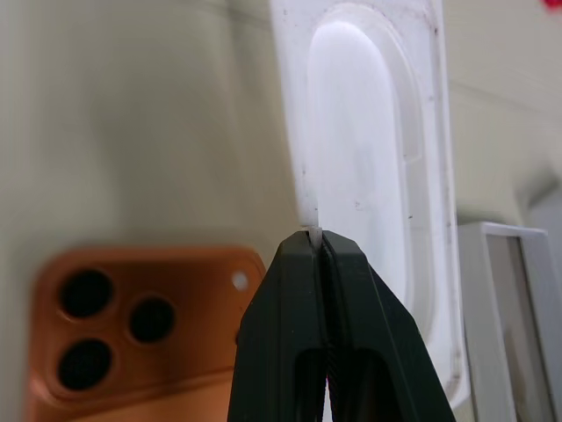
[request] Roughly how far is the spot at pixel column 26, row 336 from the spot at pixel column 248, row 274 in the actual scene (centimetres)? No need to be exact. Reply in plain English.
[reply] Roughly 8 cm.
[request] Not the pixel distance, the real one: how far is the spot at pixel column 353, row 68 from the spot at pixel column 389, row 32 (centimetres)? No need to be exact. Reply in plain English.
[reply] Estimated: 3 cm.
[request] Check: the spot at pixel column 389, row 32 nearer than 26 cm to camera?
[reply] yes
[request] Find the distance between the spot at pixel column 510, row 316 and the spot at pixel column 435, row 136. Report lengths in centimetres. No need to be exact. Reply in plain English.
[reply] About 21 cm, straight-line.
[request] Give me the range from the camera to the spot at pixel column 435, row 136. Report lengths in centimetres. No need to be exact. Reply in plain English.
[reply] It's about 17 cm away.
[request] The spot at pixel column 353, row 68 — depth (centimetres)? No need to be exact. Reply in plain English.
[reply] It's roughly 14 cm from the lens.
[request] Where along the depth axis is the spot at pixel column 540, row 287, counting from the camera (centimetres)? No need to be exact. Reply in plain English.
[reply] 32 cm, roughly.
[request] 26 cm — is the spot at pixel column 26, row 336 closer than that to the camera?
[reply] yes
